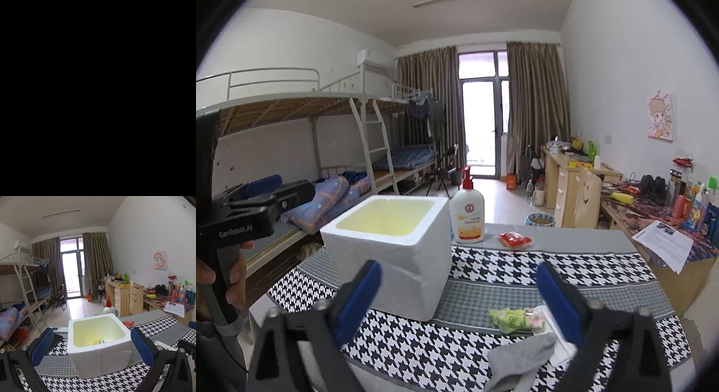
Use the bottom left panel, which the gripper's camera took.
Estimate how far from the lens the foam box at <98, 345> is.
7.8 inches
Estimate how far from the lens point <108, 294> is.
104.2 inches
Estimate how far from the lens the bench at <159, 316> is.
22.5 inches
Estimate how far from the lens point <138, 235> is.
61.3 inches
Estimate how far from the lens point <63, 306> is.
120.0 inches
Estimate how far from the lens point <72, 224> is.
110.3 inches
